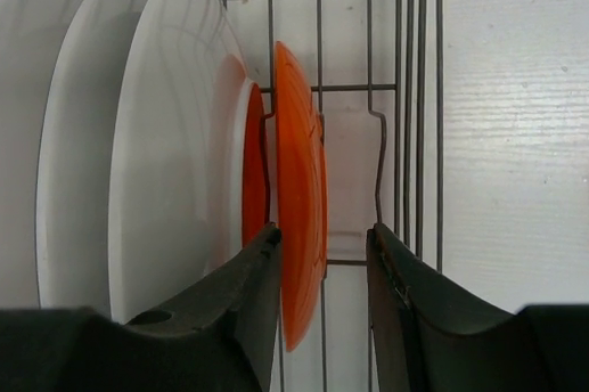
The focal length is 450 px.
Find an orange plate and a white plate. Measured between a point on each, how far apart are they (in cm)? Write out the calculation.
Orange plate: at (301, 153), depth ≈ 17.1 cm
White plate: at (73, 190), depth ≈ 11.2 cm
Difference across the image ≈ 5.5 cm
Depth difference = 17.1 - 11.2 = 5.9 cm
Total distance = √(difference across the image² + depth difference²) = √(5.5² + 5.9²) = 8.1 cm
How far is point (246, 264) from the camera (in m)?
0.105
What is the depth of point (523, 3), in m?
0.260
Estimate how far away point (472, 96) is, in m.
0.271
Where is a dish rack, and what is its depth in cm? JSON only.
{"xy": [405, 194], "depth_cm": 28.4}
